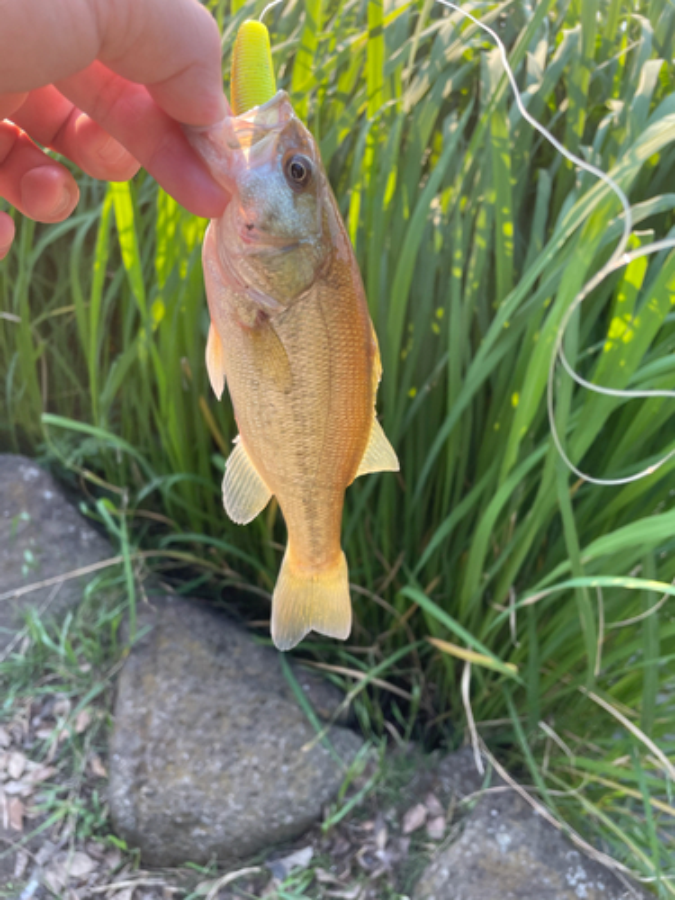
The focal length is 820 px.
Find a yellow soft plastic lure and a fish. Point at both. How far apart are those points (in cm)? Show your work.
Yellow soft plastic lure: at (251, 69), depth: about 21.4 cm
Fish: at (292, 355), depth: about 23.2 cm
Offset in the image plane: about 7.3 cm
Depth offset = 23.2 - 21.4 = 1.8 cm
Straight-line distance = sqrt(offset in the image plane^2 + depth offset^2) = sqrt(7.3^2 + 1.8^2) = 7.5 cm
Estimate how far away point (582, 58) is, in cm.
32.0
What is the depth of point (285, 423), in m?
0.239
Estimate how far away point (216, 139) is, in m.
0.226
